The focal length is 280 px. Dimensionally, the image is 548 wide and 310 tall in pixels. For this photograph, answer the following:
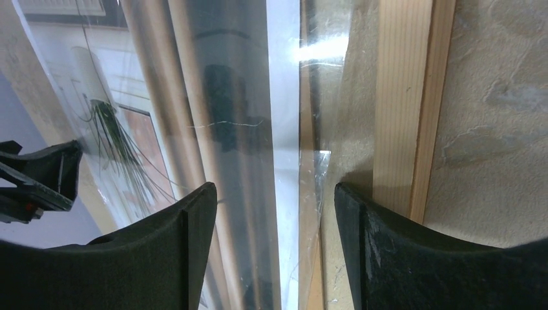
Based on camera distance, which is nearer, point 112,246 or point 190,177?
point 112,246

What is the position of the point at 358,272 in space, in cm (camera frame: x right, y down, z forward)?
(3.1, 4.4, 10.9)

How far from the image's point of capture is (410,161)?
114 mm

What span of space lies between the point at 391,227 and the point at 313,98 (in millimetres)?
69

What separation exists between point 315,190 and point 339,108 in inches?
2.00

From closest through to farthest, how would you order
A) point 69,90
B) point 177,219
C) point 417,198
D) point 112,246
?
point 112,246 < point 177,219 < point 417,198 < point 69,90

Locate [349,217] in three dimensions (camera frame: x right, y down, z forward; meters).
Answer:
(0.030, 0.025, 0.122)

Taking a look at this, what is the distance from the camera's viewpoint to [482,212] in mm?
115

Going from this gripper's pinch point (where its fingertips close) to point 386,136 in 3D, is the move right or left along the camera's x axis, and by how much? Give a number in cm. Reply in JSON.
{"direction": "right", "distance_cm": 4.6}

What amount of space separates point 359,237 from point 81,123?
0.320m

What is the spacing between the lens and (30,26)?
0.257 meters

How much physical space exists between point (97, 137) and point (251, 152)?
0.214m

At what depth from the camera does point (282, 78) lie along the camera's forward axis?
0.134m

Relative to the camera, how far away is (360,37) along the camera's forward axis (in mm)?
108

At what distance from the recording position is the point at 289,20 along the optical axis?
0.118m

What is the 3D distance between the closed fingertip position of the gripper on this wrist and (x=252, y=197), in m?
0.046

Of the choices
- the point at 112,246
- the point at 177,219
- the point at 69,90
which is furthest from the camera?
the point at 69,90

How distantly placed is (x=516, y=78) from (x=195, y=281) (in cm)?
13.4

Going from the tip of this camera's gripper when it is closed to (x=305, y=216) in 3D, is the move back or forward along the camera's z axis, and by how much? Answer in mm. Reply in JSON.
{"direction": "forward", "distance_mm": 22}

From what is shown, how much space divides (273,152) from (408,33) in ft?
0.294

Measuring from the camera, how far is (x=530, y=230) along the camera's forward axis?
0.108 m

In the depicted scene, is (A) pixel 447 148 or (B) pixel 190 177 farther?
(B) pixel 190 177

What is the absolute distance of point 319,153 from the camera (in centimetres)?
14.4

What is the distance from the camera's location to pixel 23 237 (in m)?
0.437

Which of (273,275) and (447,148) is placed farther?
(273,275)

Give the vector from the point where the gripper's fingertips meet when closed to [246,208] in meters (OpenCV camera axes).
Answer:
(-0.022, 0.019, 0.051)

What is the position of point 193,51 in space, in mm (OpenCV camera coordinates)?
(-48, -61, 157)
